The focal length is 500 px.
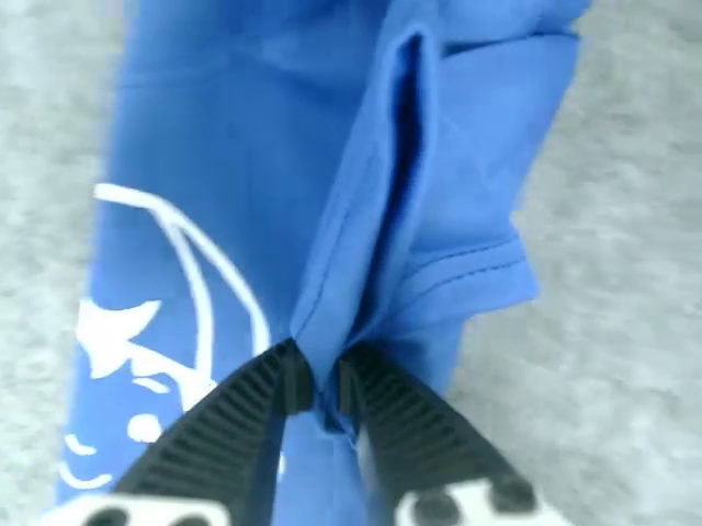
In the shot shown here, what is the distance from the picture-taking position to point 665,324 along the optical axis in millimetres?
130

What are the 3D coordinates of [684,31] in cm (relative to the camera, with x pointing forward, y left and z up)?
(10.3, -7.1, 4.7)

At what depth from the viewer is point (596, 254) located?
4.93 inches

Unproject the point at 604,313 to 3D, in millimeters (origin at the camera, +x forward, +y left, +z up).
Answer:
(131, -68, -15)

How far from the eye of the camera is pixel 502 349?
13.7cm

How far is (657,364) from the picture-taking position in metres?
0.135

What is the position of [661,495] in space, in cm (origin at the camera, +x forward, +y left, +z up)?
(14.8, -9.5, -7.1)

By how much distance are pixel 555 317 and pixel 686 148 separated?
50 millimetres

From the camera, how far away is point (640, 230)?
122 millimetres

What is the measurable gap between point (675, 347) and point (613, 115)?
0.066 metres

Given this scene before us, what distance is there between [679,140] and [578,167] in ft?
0.069

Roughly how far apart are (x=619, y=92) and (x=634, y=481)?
0.111 metres

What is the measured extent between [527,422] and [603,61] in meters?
0.096

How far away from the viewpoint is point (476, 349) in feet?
0.444

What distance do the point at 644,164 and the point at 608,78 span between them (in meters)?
0.022

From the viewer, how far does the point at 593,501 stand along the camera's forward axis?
0.486 ft

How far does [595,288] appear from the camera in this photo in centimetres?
12.9

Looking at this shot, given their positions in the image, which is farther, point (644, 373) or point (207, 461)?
point (644, 373)

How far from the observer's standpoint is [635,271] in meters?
0.126

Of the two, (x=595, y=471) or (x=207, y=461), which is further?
(x=595, y=471)
